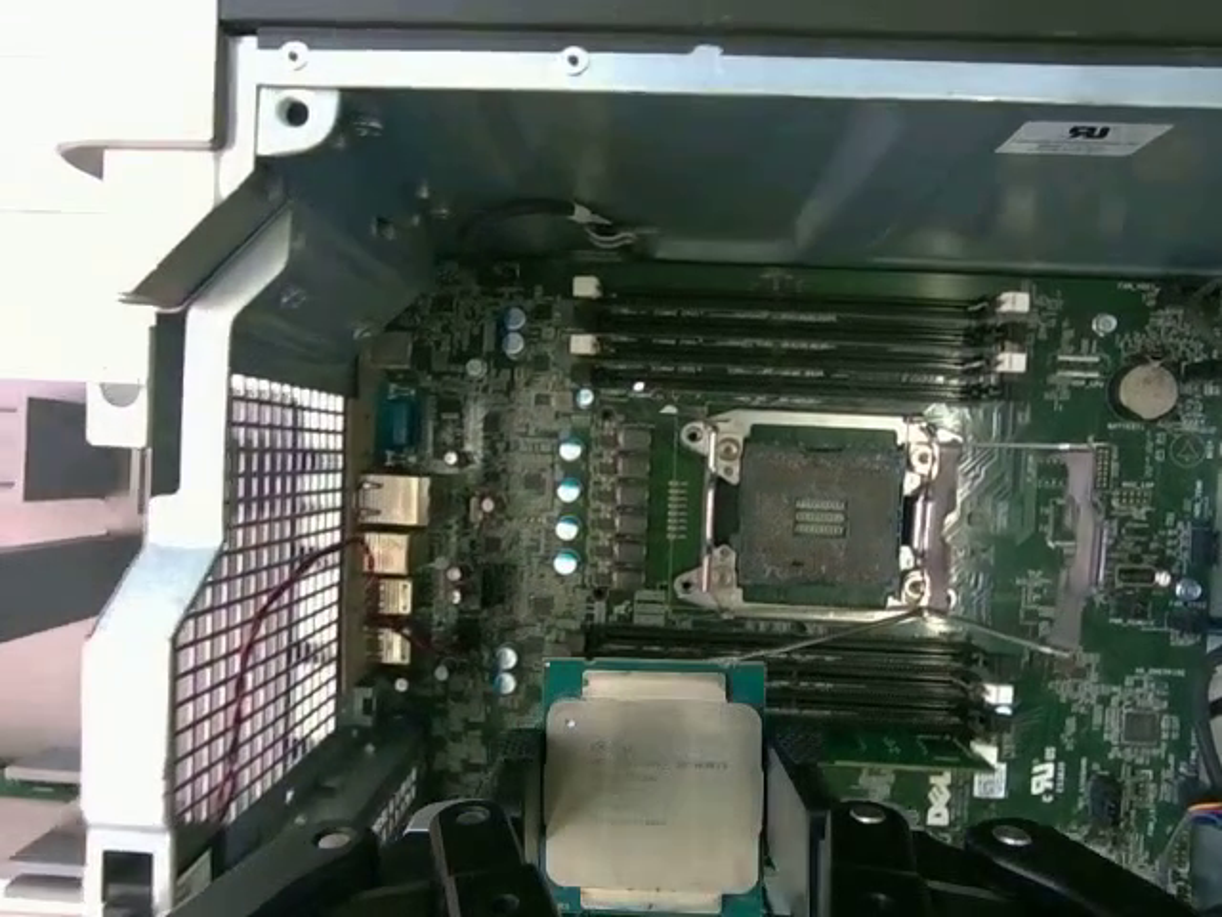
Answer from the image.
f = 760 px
What gripper opening do I need for the cpu socket, in inches?
3.4

what depth is the motherboard at
Measure in inches.
10.9

